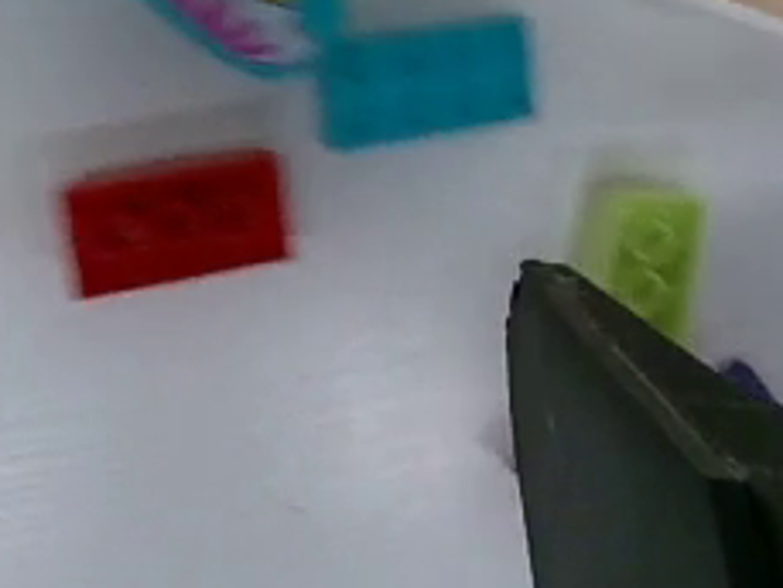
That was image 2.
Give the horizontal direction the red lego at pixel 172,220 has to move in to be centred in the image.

right

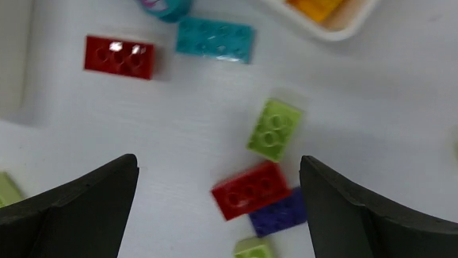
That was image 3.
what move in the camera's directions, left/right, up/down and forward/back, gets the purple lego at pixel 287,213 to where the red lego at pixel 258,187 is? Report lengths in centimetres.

2.7 cm left, 2.6 cm up, 0.9 cm back

